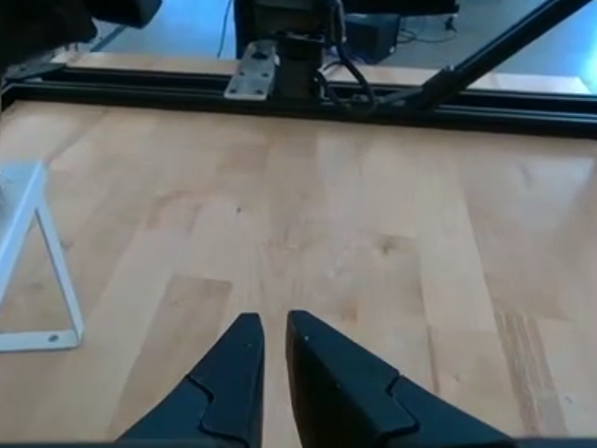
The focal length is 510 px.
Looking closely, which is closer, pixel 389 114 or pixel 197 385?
pixel 197 385

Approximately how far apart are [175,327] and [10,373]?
0.11 metres

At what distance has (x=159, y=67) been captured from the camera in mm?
714

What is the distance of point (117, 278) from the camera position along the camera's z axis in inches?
15.07

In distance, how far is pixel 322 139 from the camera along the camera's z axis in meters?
0.57

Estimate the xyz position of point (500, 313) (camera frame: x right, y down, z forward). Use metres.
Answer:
(0.139, 0.063, 0.381)

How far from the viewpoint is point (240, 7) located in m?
0.86

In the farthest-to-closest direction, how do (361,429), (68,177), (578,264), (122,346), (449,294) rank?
(68,177) > (578,264) > (449,294) > (122,346) > (361,429)

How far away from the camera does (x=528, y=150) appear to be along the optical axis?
573mm

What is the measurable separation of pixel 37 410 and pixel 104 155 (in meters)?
0.31

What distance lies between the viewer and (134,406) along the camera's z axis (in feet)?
0.97

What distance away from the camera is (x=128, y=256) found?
40.4 centimetres

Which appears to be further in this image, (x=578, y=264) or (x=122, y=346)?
(x=578, y=264)

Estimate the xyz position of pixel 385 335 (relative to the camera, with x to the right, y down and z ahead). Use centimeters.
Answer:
(5.7, 7.6, 35.7)

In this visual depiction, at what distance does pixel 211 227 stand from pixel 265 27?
0.27 m

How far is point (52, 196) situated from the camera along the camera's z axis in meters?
0.47

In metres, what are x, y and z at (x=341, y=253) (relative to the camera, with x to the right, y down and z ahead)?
(0.032, 0.024, 0.424)

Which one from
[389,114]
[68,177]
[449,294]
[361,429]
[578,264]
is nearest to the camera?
[361,429]

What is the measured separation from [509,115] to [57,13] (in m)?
0.53

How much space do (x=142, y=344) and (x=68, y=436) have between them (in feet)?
0.25

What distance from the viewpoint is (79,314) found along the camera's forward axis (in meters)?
0.32

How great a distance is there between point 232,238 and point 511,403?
0.760 feet

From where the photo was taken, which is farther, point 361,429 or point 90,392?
point 90,392
